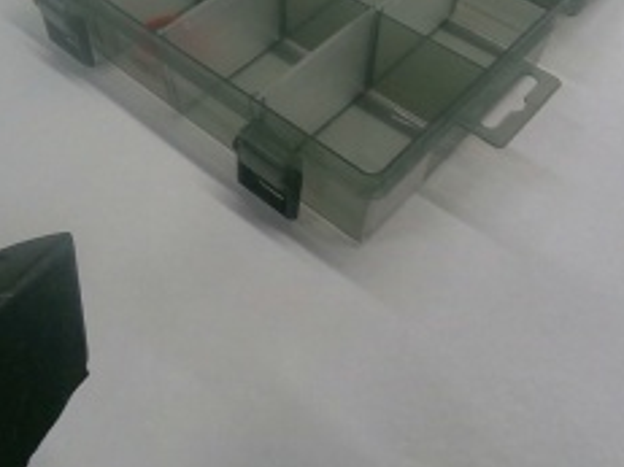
<question>I need to know which is nearer the camera, point <322, 82> or point <452, 419>.</question>
<answer>point <452, 419></answer>
<question>What is the Euclidean distance between point <28, 20> and point <360, 435>, in cm? Digits only.</question>
<answer>23.8</answer>
<question>Hey, which is nearer the camera, point <12, 387> or point <360, 435>?</question>
<answer>point <12, 387></answer>
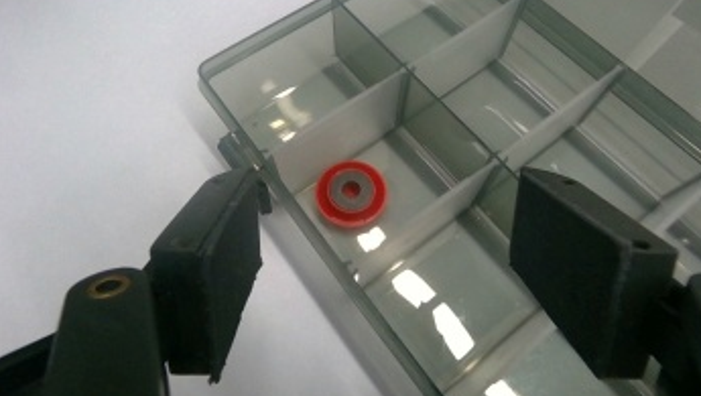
<question>I need to know which is nearer the camera, point <112, 232> or point <198, 9>.</question>
<answer>point <112, 232></answer>
<question>What is the Euclidean distance between point <383, 222> and point <612, 100>, in cm? Digits only.</question>
<answer>12.2</answer>
<question>Hey, which is nearer the camera, point <86, 90> or point <383, 222>?</question>
<answer>point <383, 222></answer>
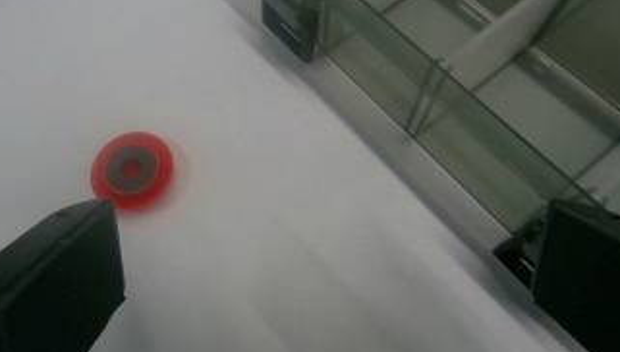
<question>I need to know which is nearer the camera, point <97, 43> or point <437, 329>.</question>
<answer>point <437, 329></answer>
<question>What is the Euclidean distance between point <82, 178> and point <391, 219>, in cm? Digits only.</question>
<answer>11.1</answer>
